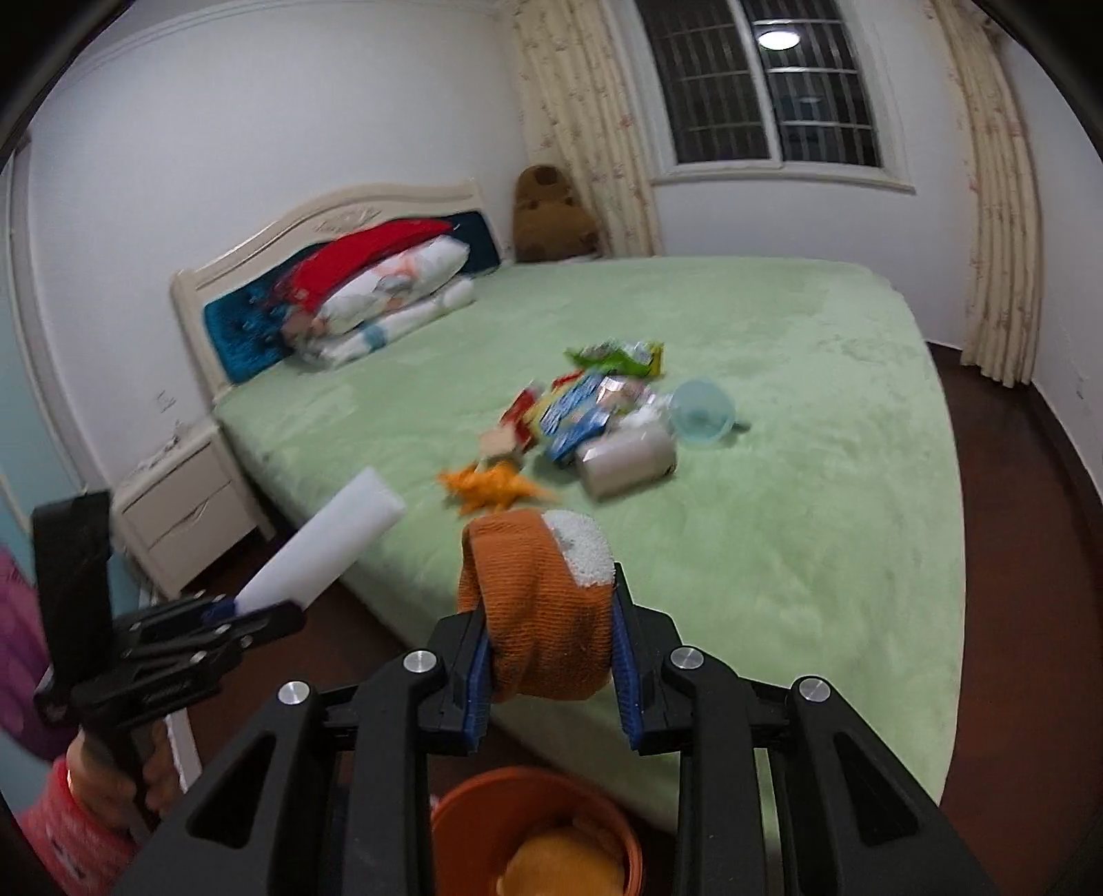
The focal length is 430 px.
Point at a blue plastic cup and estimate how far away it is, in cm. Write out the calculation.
Position in the image: (704, 414)
Edges: (696, 379), (706, 443)
Apparent span = sqrt((706 - 696)**2 + (443 - 379)**2) = 65 px
Physical span ~ 6.3 cm
Depth = focal length * physical span / apparent span = 430 * 6.3 / 65 = 41.7 cm
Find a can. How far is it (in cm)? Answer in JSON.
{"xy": [624, 455], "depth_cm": 34.4}
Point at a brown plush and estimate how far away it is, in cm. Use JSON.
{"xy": [552, 214], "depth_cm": 220.6}
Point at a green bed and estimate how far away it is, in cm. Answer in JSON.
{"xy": [793, 552], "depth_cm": 26.4}
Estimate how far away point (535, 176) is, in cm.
216.8
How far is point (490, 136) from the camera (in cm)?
199.3
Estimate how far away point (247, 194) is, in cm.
117.2
